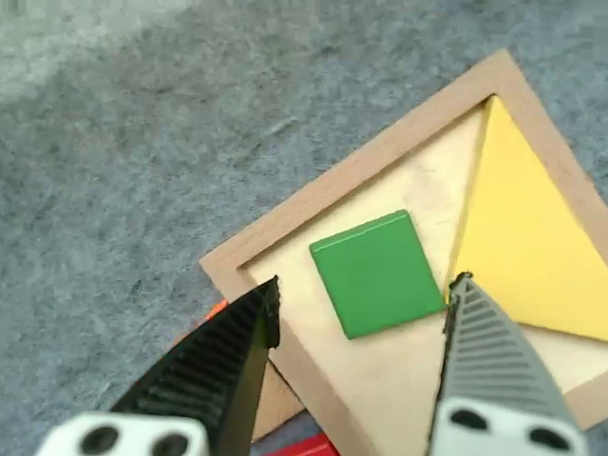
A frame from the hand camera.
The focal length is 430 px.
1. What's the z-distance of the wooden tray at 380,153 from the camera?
0.135 meters.
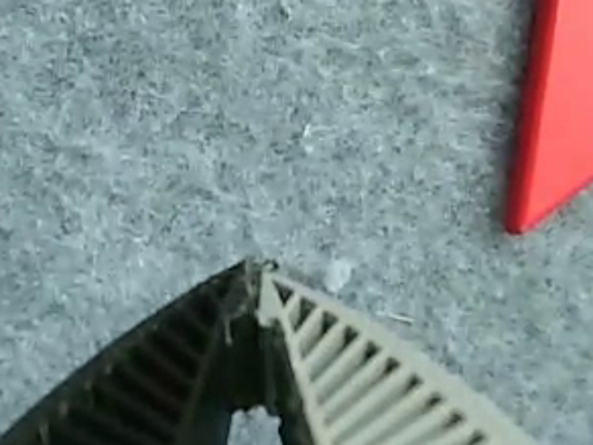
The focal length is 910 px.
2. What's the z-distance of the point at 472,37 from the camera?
0.166 meters.
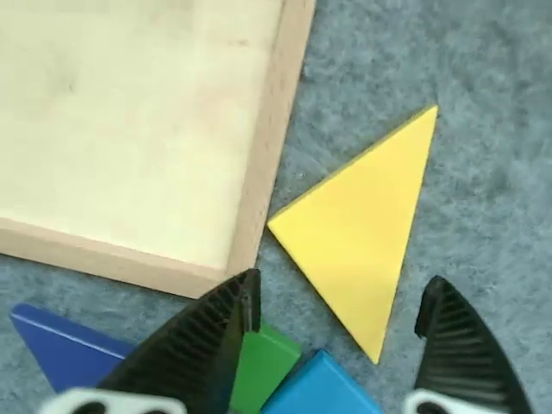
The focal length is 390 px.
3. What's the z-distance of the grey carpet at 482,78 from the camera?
0.129 meters.
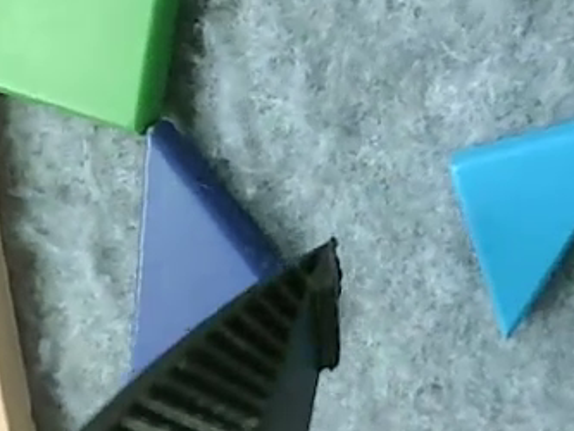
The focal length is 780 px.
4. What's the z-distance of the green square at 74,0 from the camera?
0.131 meters.
